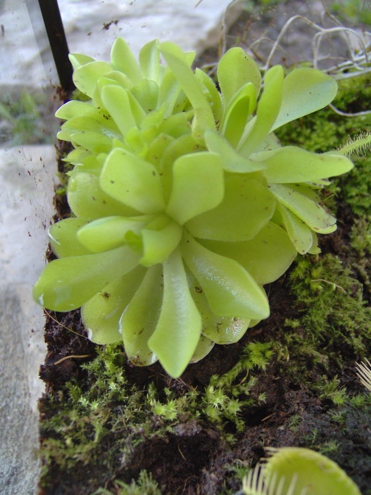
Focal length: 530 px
<question>Find the distance between the succulent light green leaf @ (175, 319) and the camera.</question>
<answer>13.7 centimetres.</answer>
